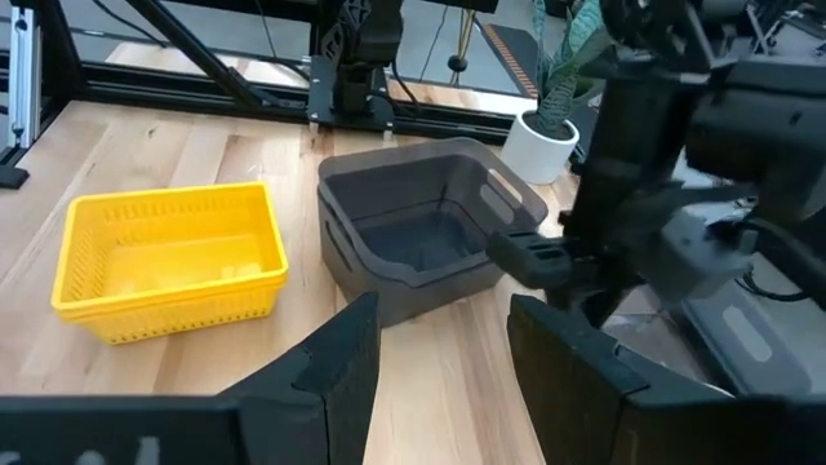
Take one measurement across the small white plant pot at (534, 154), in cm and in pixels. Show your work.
Physical size ≈ 9.2 cm
Opposite edges: (509, 132), (567, 161)
Size in the image = √((567 - 509)² + (161 - 132)²) = 65 px
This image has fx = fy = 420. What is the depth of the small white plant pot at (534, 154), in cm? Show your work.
Depth = focal length · physical size / size in the image = 420 · 9.2 / 65 = 59.4 cm
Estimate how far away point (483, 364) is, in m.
0.388
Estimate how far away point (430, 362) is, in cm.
37.8
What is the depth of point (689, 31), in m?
0.223
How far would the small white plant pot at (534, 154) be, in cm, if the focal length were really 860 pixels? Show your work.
Depth = focal length · physical size / size in the image = 860 · 9.2 / 65 = 121.7 cm
